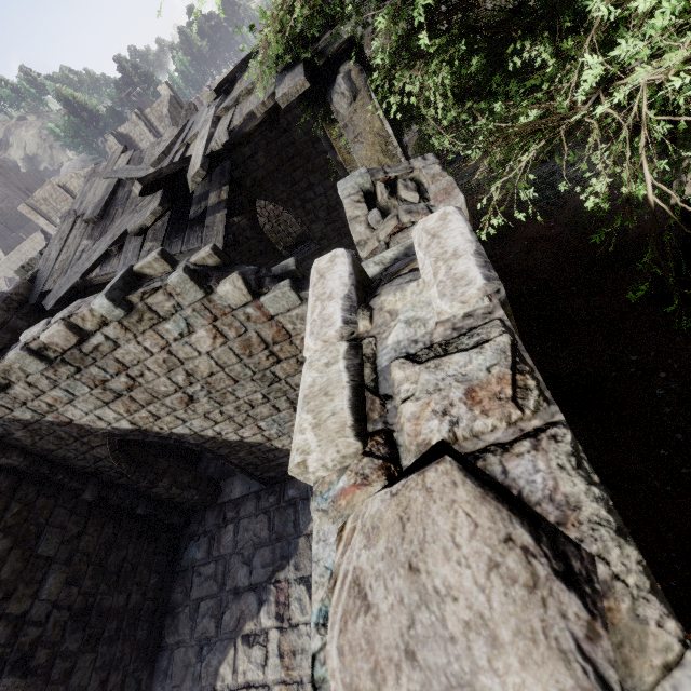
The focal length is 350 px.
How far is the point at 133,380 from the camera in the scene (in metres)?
6.11

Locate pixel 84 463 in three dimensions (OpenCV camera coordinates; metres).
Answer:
(-6.01, 2.72, 7.96)

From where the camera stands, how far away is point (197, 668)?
25.6ft

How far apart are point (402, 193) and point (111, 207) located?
10.0 m

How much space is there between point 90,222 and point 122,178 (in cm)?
191

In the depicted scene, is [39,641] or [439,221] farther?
[39,641]

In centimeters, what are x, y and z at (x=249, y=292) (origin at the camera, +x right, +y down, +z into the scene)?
(-135, -75, 488)

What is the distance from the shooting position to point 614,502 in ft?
21.5

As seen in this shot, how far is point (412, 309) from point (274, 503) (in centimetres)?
946

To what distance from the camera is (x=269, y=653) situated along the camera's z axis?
23.8 feet

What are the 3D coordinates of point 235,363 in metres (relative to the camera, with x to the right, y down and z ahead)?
(-1.88, 0.31, 5.92)

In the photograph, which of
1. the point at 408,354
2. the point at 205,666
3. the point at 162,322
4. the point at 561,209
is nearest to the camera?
the point at 408,354

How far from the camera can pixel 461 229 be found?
1.36 meters

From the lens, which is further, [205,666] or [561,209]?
[561,209]

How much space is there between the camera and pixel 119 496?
879 cm

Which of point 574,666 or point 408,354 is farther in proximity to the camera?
point 408,354

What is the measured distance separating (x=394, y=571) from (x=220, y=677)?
32.5ft

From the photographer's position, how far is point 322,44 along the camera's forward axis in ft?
18.7

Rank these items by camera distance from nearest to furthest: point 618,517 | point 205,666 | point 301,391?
point 618,517 < point 301,391 < point 205,666

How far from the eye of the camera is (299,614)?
291 inches

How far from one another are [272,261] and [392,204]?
39.5 feet

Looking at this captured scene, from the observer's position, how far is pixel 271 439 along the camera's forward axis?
26.2ft

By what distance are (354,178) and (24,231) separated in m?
69.2
